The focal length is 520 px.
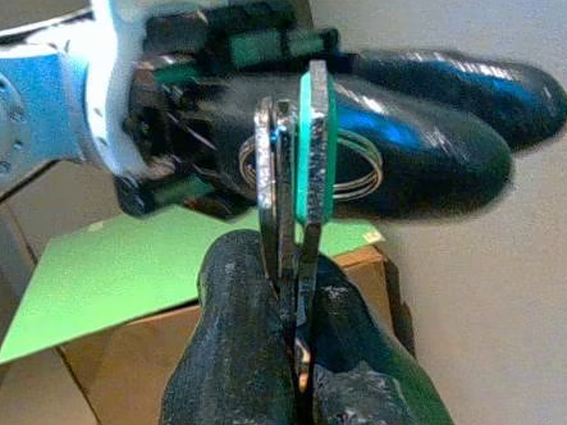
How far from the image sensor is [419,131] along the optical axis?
0.274 ft

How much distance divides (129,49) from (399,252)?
0.683 metres

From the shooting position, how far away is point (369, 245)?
0.789m

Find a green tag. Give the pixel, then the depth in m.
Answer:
[303, 152], 0.065 m

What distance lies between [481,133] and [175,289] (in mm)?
756

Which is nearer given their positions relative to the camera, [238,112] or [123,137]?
[238,112]

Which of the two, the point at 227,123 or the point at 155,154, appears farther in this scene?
the point at 155,154

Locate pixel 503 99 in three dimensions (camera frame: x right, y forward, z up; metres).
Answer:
(0.050, 0.123, 0.026)

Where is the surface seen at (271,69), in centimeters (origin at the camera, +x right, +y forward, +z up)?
(-0.4, 15.2, 4.2)

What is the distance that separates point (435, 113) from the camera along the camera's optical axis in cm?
8.6

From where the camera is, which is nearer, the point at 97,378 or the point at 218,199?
the point at 218,199

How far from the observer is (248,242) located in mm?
86

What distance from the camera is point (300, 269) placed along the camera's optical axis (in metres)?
0.073

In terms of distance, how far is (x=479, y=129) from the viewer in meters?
0.086

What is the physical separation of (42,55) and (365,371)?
0.567ft

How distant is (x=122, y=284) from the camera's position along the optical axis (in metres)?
0.851

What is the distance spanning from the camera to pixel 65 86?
0.601 ft

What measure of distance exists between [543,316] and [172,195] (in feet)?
1.266
